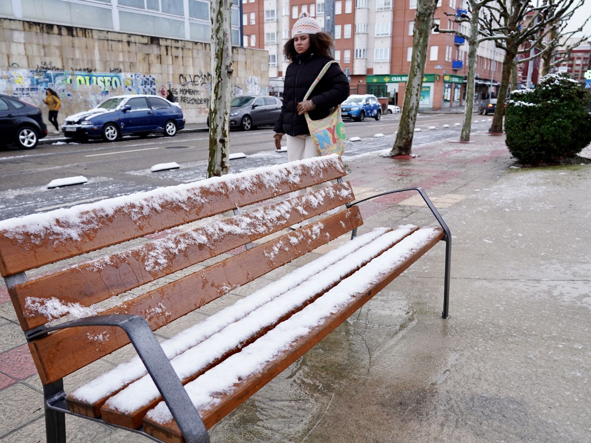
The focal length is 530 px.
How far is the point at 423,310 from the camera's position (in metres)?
3.58

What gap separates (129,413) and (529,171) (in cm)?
948

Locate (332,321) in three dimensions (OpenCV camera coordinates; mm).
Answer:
(156, 423, 2243)

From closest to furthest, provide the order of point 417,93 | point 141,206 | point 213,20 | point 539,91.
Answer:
point 141,206
point 213,20
point 539,91
point 417,93

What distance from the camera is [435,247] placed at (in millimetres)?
5023

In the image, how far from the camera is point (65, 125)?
56.0ft

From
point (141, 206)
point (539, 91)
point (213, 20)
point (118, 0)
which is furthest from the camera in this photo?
point (118, 0)

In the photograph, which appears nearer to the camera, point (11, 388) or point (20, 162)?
point (11, 388)

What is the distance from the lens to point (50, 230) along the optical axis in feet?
5.88

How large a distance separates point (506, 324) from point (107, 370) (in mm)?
2387

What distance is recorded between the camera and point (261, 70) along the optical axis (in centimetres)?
3331

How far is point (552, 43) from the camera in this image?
27179 mm

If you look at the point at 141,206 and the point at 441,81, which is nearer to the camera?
the point at 141,206

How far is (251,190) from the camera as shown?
2.88 metres

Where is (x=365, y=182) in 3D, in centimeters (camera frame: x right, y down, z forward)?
(115, -64, 865)

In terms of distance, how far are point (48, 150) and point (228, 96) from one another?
400 inches

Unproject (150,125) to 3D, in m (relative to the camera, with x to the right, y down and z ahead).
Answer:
(-5.13, -3.40, 18.57)

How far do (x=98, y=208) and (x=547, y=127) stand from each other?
9340 mm

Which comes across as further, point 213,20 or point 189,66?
point 189,66

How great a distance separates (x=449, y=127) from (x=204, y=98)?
13.3 metres

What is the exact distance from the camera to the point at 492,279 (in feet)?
13.6

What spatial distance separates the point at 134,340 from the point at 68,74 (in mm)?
24205

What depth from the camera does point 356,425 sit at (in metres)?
2.31
